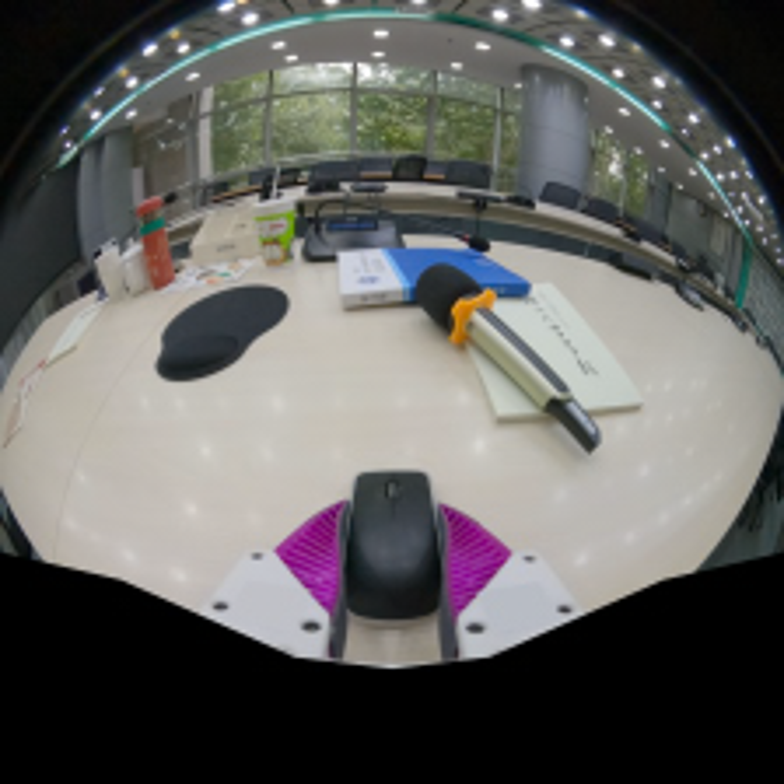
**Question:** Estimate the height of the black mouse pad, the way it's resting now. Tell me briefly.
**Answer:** I'd say 0.016 meters.

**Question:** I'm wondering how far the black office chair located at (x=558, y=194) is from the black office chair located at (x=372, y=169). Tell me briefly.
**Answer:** Roughly 2.608 meters.

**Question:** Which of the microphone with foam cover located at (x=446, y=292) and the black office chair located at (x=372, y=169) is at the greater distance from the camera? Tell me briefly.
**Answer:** It would be the black office chair.

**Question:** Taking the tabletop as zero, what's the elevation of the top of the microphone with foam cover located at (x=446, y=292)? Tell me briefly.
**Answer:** Its top is 0.073 meters up.

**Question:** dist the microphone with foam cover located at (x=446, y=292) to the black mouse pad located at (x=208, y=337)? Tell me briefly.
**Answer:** Roughly 0.296 meters in a straight line.

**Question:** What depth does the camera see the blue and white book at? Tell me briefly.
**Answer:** The camera is 0.435 meters from the blue and white book.

